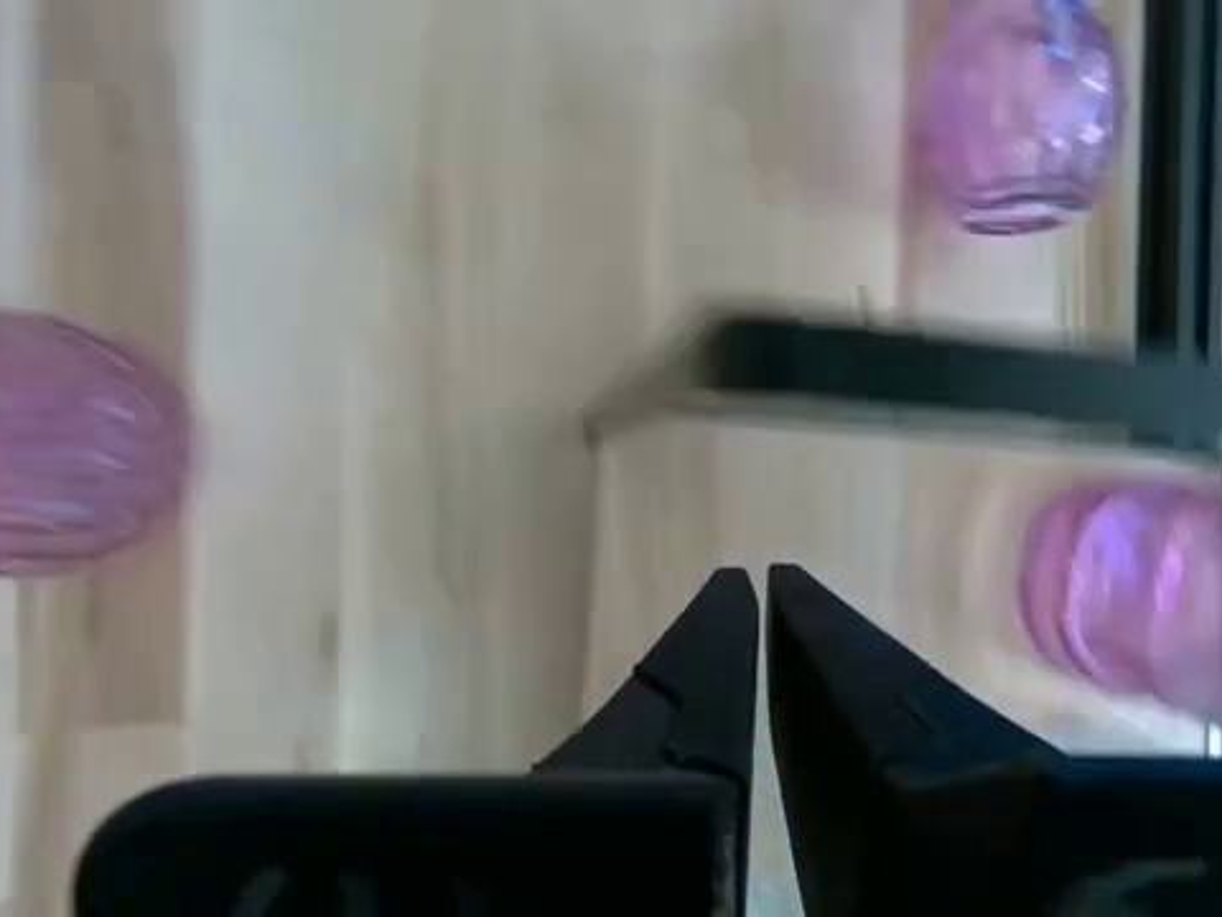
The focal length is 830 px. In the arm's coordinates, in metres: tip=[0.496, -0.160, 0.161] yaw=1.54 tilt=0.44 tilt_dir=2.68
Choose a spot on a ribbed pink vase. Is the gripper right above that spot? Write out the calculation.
Ribbed pink vase: at (1017, 115)
Spot straight below the gripper: (635, 543)
Gap right in the image ≈ 0.118 m
Gap up in the image ≈ 0.130 m
Image right, in the arm's axes = (cos(yaw), sin(yaw)) = (cos(1.54), sin(1.54)) = (0.031, 1.000)
Image up, in the arm's axes = (-sin(yaw), cos(yaw)) = (-1.000, 0.031)
Move = gap right × image right + gap up × image up = 0.118 × (0.031, 1.000) + 0.130 × (-1.000, 0.031) = (-0.126, 0.122) m
New position = tip + move = (0.496, -0.160) + (-0.126, 0.122) = (0.370, -0.038) m
Length of the move = √((-0.126)² + 0.122²) = 0.175 m
Lined up (within 0.02 m)? 0.175 ≥ 0.02, so no
